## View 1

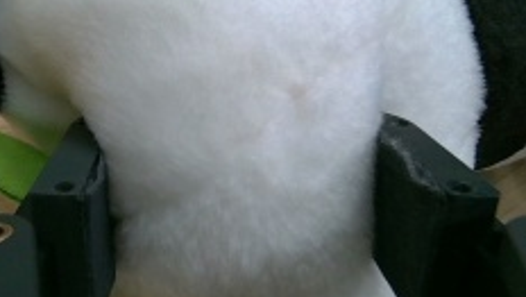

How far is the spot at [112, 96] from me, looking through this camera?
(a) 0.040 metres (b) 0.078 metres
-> b
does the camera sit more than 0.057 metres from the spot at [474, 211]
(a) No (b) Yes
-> b
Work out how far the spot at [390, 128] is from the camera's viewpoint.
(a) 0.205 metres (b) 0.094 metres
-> b
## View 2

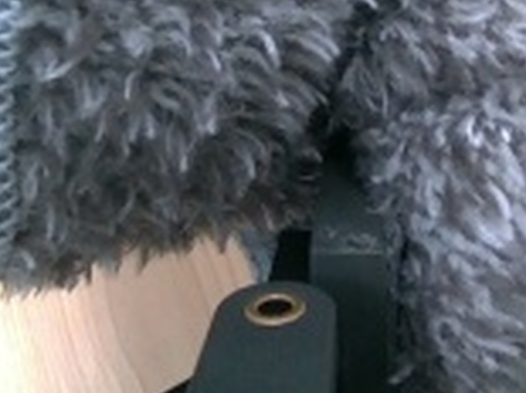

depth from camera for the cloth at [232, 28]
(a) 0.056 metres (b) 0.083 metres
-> b
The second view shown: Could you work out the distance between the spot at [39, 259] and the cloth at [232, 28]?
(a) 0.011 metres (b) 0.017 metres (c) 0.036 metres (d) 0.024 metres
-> c
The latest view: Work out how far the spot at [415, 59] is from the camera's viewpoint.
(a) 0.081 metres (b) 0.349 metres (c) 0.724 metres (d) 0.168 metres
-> a
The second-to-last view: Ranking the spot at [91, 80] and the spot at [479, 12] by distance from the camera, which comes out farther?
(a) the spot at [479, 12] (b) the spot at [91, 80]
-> a
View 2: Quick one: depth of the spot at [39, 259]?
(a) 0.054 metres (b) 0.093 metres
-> b
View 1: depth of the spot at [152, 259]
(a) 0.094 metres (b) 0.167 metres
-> a
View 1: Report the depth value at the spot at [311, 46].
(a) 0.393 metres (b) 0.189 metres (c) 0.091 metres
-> c
